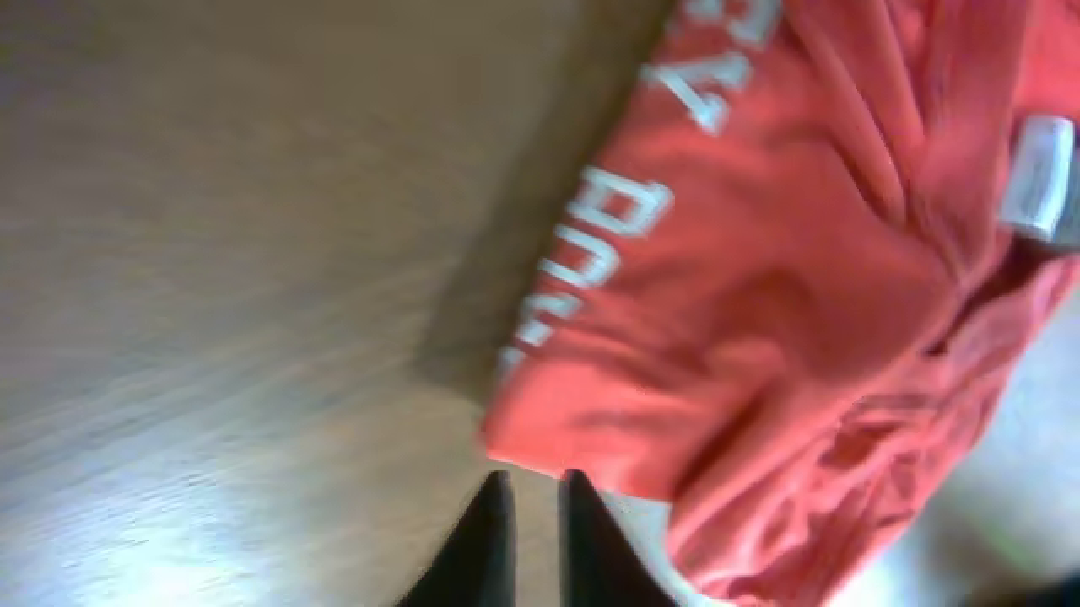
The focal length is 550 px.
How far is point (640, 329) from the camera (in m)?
0.177
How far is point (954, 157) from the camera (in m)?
0.153
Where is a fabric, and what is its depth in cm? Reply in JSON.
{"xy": [788, 309], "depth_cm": 16.3}
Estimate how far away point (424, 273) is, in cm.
19.6
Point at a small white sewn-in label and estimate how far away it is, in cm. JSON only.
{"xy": [1036, 193], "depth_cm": 17.3}
